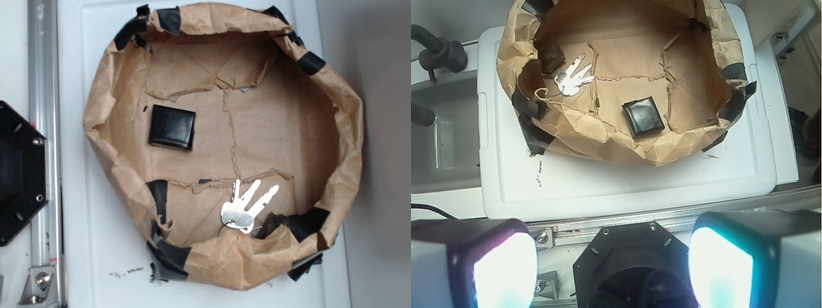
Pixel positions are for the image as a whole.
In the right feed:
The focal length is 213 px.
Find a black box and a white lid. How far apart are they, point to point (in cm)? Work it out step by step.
Black box: at (642, 117), depth: about 27.6 cm
White lid: at (623, 182), depth: about 28.9 cm
Offset in the image plane: about 9.1 cm
Depth offset = 28.9 - 27.6 = 1.3 cm
Straight-line distance = sqrt(offset in the image plane^2 + depth offset^2) = sqrt(9.1^2 + 1.3^2) = 9.2 cm
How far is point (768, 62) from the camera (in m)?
0.30
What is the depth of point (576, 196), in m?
0.29
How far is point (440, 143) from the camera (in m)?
0.32
